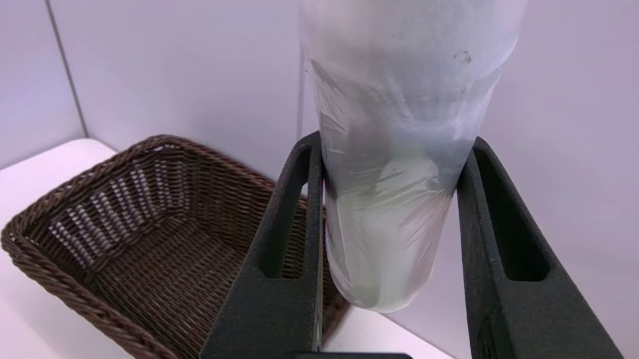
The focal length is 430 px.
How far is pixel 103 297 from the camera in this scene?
43.4 cm

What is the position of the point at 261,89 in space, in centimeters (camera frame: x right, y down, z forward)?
(-5.2, -8.2, 39.2)

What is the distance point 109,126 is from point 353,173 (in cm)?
58.4

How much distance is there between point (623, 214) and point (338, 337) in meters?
0.278

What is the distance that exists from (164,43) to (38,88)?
0.255m

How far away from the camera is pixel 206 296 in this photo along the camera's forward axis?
442 millimetres

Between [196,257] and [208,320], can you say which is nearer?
[208,320]

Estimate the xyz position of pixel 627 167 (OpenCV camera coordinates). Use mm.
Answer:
(181, -7, 238)

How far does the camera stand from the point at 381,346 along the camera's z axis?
1.393 feet

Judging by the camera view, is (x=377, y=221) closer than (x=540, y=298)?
No

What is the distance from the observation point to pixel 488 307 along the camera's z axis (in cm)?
9.8

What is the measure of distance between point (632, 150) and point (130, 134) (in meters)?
0.567

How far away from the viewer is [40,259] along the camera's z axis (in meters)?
0.357

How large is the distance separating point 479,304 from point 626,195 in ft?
0.672

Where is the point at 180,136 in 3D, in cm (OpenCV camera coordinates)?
(-16.4, -5.2, 51.9)

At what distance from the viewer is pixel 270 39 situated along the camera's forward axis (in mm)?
356

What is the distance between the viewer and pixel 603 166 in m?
0.246

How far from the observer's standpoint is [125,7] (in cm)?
45.6

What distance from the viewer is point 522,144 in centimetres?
27.0

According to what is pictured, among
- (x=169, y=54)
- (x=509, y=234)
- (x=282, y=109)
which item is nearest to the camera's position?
(x=509, y=234)

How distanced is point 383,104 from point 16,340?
17.67 inches

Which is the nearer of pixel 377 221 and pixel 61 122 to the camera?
pixel 377 221

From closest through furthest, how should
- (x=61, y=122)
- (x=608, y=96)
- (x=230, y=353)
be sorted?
(x=230, y=353) < (x=608, y=96) < (x=61, y=122)
